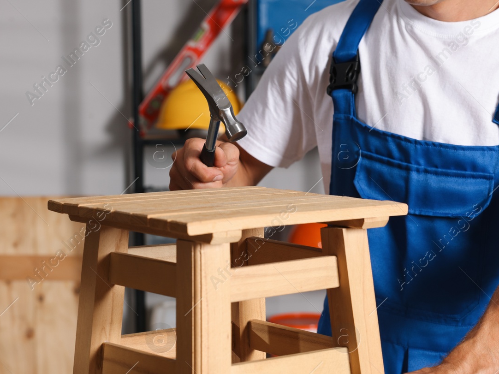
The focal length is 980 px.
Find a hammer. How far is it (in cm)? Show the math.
Pixel: (216, 112)
Edges: (203, 63), (214, 164)
Apparent size = √((214 − 203)² + (164 − 63)²) = 102 px
Actual size ≈ 13.8 cm
Distance = focal length × actual size / apparent size = 980 × 13.8 / 102 = 132.6 cm
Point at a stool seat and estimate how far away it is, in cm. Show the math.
Pixel: (225, 210)
Edges: (48, 207), (405, 210)
Apparent size = √((405 − 48)² + (210 − 207)²) = 357 px
Actual size ≈ 40.4 cm
Distance = focal length × actual size / apparent size = 980 × 40.4 / 357 = 110.9 cm
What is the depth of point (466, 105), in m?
1.434
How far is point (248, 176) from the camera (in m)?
1.627
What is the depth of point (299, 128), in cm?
160.6
